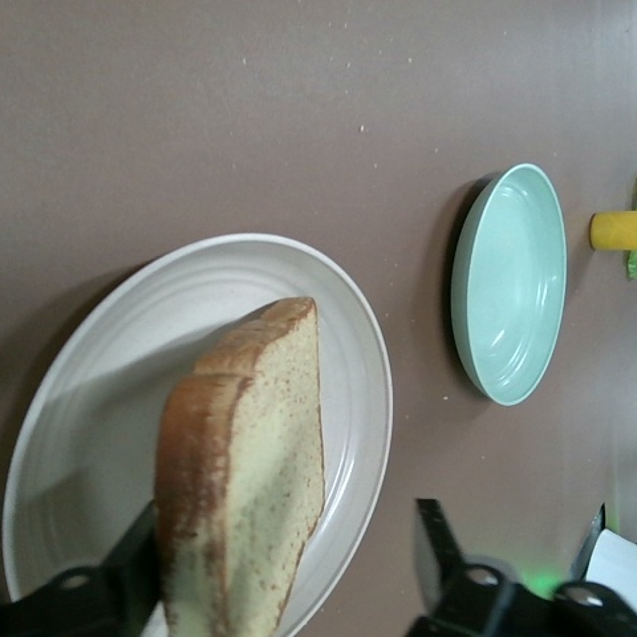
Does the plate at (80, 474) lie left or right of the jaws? left
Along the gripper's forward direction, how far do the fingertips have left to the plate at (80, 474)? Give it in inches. 0.8 in
